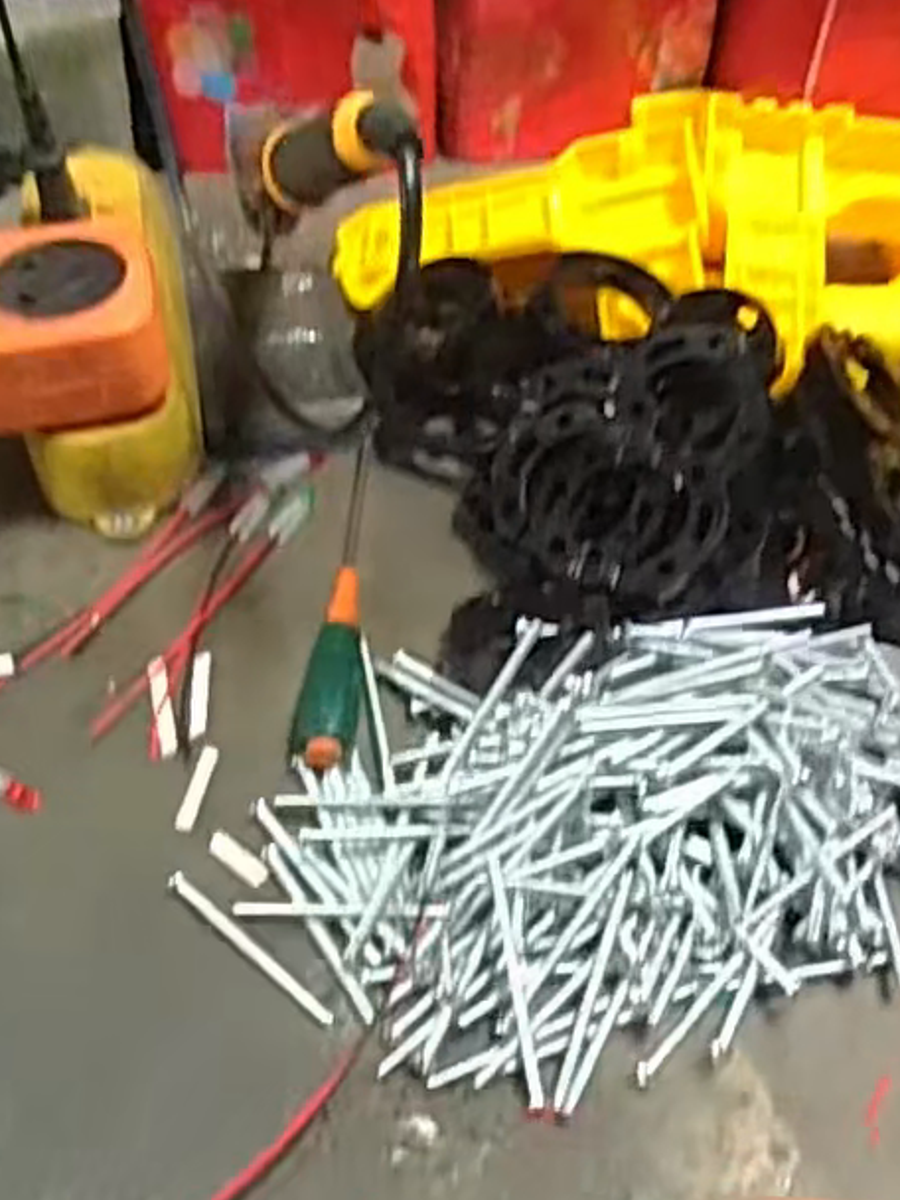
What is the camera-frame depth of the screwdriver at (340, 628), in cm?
38.7
